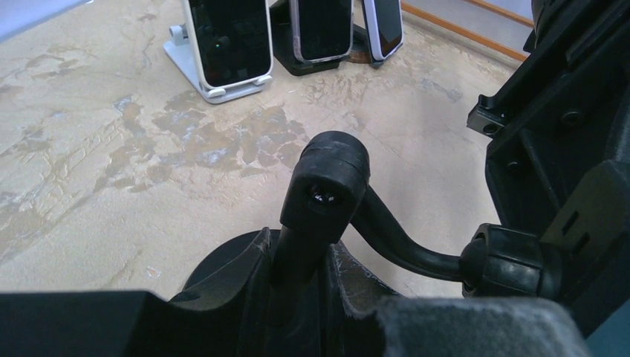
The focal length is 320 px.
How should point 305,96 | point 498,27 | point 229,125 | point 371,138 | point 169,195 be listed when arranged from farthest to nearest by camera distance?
point 498,27 > point 305,96 > point 371,138 > point 229,125 > point 169,195

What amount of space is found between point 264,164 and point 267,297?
172 mm

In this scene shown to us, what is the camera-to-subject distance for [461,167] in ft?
1.053

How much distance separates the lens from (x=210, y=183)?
0.816 feet

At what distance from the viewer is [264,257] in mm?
109

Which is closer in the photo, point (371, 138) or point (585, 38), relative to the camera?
point (585, 38)

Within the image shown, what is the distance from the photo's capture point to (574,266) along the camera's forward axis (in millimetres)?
95

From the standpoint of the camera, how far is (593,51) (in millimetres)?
108

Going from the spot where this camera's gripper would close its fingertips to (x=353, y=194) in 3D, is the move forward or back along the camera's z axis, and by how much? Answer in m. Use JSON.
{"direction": "back", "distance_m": 0.068}

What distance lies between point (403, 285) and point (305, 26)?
26.5cm

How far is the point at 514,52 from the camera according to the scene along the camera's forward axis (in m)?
0.481

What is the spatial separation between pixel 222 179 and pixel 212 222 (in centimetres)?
3.9

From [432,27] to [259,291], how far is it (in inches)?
22.01

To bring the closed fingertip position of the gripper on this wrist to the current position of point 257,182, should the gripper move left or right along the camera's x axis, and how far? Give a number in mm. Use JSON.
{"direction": "left", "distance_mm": 43}

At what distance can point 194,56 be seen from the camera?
0.879 ft

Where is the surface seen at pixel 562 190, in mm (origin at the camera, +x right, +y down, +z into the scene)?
(89, 3, 115)

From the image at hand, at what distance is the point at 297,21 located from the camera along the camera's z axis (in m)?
0.320

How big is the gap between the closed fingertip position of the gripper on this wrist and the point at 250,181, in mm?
122

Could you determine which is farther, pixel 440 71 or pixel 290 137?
pixel 440 71

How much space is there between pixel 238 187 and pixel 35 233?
12.9cm

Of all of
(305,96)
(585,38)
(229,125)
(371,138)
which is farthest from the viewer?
(305,96)

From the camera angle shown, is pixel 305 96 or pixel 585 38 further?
pixel 305 96

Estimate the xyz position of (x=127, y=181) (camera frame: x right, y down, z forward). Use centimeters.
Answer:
(-14.3, 0.0, 23.5)

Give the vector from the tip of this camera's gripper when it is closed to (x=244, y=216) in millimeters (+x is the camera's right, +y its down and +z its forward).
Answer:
(-48, 1, 89)

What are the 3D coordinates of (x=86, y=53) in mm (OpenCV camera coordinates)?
(-233, -127, 315)

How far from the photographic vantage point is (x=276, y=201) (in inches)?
9.86

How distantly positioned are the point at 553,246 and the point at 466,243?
165 millimetres
